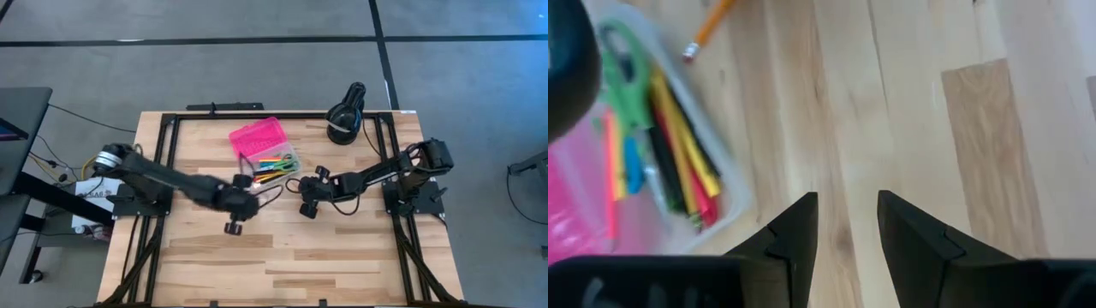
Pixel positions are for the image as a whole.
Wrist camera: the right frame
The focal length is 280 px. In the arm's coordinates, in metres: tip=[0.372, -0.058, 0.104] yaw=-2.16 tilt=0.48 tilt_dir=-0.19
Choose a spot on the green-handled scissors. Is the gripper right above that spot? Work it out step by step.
Green-handled scissors: at (624, 70)
Spot straight below the gripper: (866, 194)
Offset right in the picture: about -0.198 m
Offset up in the picture: about 0.104 m
Picture right, in the arm's axes = (cos(yaw), sin(yaw)) = (cos(-2.16), sin(-2.16)) = (-0.556, -0.831)
Picture up, in the arm's axes = (-sin(yaw), cos(yaw)) = (0.831, -0.556)
Move = offset right * picture right + offset up * picture up = -0.198 * (-0.556, -0.831) + 0.104 * (0.831, -0.556) = (0.197, 0.107) m
Goal = tip + move = (0.372, -0.058) + (0.197, 0.107) = (0.569, 0.049) m
Length of the move = sqrt(0.197^2 + 0.107^2) = 0.224 m
Lined up (within 0.02 m)? 0.224 >= 0.02, so no
